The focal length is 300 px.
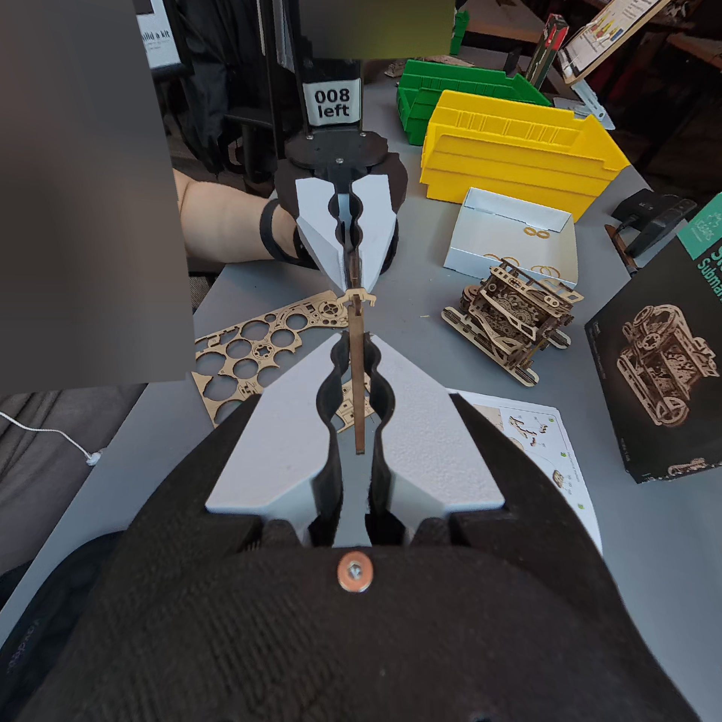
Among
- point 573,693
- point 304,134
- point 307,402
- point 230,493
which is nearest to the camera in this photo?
point 573,693

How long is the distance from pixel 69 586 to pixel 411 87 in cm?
104.2

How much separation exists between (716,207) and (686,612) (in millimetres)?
324

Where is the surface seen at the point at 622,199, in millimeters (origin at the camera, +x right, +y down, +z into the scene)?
(523, -323, 606)

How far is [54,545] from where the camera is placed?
8.59 inches

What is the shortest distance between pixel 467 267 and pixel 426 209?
6.52 inches

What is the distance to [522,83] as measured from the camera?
0.720 metres

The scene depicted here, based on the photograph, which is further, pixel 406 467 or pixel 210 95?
pixel 210 95

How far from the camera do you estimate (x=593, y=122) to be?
544 millimetres

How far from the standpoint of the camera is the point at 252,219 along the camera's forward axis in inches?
13.66

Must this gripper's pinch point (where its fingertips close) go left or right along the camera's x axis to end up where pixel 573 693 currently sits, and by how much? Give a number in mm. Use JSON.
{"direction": "right", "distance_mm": 29}

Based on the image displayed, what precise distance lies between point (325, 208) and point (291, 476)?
0.168m

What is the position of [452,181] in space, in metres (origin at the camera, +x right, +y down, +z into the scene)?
(0.152, -0.299, 0.506)

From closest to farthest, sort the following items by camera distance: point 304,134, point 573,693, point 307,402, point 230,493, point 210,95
point 573,693, point 230,493, point 307,402, point 304,134, point 210,95

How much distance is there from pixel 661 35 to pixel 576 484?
4.682 meters

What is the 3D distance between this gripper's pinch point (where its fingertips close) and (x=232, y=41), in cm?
141.9

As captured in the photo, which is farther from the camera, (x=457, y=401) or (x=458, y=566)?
(x=457, y=401)

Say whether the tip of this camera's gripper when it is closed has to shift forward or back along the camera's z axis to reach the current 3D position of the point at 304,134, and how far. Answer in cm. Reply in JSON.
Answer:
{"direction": "forward", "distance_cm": 7.5}

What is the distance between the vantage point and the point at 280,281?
1.276 feet

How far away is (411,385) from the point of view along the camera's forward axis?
99 millimetres

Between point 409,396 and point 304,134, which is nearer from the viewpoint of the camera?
point 409,396

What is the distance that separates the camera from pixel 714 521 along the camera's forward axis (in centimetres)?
27.0

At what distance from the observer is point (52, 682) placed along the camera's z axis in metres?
0.042

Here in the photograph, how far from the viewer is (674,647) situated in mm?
218

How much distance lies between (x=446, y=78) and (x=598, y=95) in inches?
158.27

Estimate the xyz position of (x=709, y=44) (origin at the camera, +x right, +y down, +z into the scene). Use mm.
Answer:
(2097, -1905, 1821)

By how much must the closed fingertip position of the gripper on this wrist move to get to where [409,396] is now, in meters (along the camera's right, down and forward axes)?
(0.017, 0.024, -0.059)
